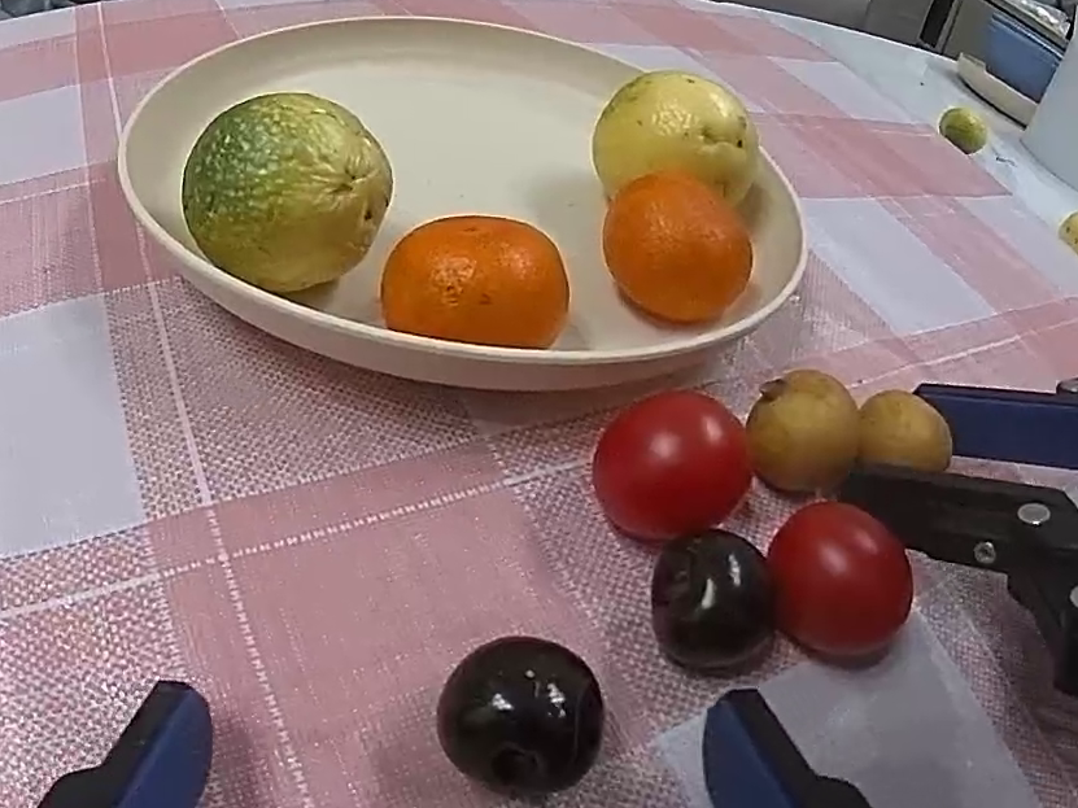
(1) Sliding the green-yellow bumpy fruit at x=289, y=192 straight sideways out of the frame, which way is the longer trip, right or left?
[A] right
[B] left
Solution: A
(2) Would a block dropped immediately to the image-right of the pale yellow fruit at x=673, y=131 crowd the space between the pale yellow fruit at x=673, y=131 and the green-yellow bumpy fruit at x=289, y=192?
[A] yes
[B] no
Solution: B
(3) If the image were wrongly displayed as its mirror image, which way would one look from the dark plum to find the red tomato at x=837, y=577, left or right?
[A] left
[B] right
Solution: A
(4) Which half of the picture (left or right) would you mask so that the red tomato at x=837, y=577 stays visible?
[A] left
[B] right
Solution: A
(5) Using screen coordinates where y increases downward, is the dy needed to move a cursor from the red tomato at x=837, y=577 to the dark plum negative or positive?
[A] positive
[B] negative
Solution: A
